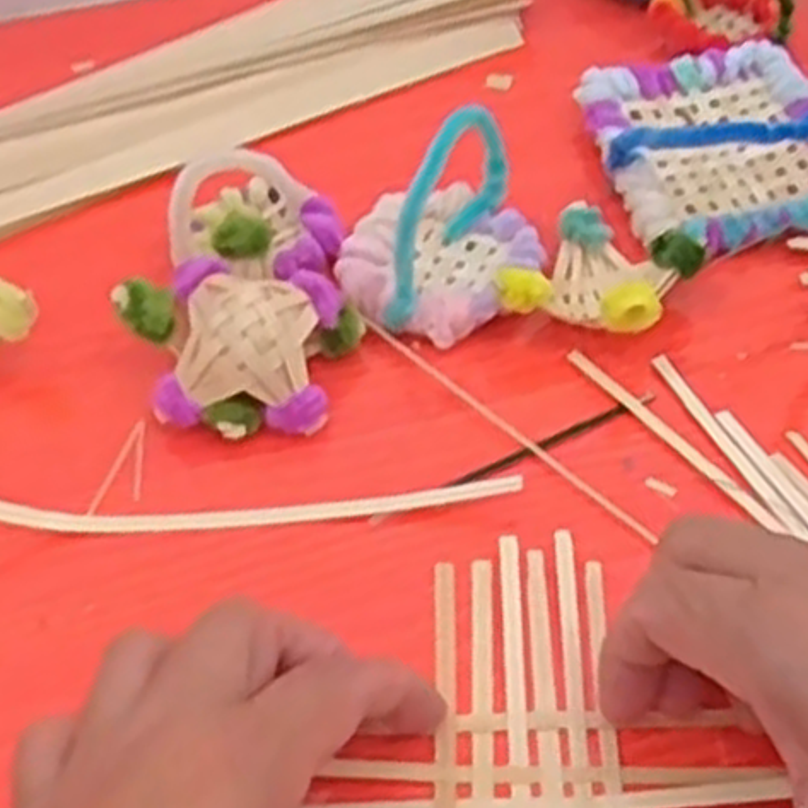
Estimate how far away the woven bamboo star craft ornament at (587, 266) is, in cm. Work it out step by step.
Edges: (500, 270), (660, 320)
Physical size ≈ 5.7 cm
Size in the image = √((660 − 500)² + (320 − 270)²) = 168 px
Focal length ≈ 1210 px
Distance from the camera = focal length × physical size / size in the image = 1210 × 5.7 / 168 = 41.1 cm
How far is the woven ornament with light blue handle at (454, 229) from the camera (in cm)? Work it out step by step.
Edges: (497, 122), (346, 300)
Physical size ≈ 7.9 cm
Size in the image = √((497 − 346)² + (300 − 122)²) = 233 px
Distance from the camera = focal length × physical size / size in the image = 1210 × 7.9 / 233 = 41.0 cm
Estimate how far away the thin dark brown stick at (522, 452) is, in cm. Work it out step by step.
Edges: (454, 485), (621, 406)
Physical size ≈ 5.9 cm
Size in the image = √((621 − 454)² + (485 − 406)²) = 185 px
Distance from the camera = focal length × physical size / size in the image = 1210 × 5.9 / 185 = 38.6 cm
